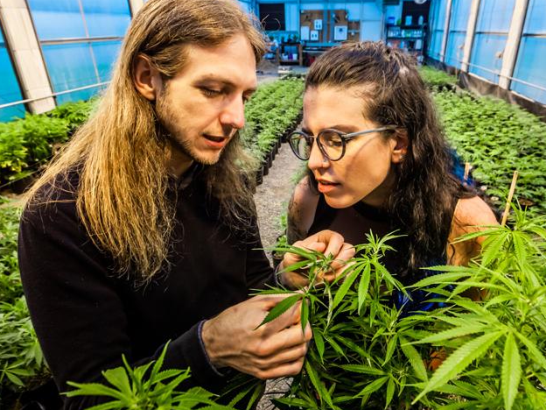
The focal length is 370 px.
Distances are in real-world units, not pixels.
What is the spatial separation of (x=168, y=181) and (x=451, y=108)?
614cm

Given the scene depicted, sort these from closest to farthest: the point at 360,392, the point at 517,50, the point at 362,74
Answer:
the point at 360,392
the point at 362,74
the point at 517,50

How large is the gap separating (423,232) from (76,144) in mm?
1128

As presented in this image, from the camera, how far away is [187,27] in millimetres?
928

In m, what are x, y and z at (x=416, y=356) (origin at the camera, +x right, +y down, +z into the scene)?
(0.23, 0.24, 0.56)

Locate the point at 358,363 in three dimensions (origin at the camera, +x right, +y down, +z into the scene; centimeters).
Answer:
(17, 30, 70)

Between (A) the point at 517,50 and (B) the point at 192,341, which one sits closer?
(B) the point at 192,341

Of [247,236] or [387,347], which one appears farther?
[247,236]

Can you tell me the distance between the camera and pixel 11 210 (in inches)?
103

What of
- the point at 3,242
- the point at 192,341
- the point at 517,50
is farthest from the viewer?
the point at 517,50

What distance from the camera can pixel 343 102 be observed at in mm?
1186

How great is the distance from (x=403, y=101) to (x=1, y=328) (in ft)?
5.75

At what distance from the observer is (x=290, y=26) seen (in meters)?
23.1

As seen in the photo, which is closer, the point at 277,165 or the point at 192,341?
the point at 192,341

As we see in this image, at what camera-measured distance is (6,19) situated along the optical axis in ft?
21.4

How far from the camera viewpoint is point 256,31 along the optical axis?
1.15 meters

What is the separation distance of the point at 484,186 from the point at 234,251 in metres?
3.03

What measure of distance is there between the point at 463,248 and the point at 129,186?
1.11 metres

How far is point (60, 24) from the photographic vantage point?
7.93 metres

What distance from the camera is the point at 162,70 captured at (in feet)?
3.12

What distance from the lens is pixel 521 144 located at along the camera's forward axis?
3961mm

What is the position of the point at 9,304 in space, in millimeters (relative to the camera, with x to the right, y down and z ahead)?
(-1140, 432, 1707)

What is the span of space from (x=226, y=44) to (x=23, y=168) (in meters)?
5.35
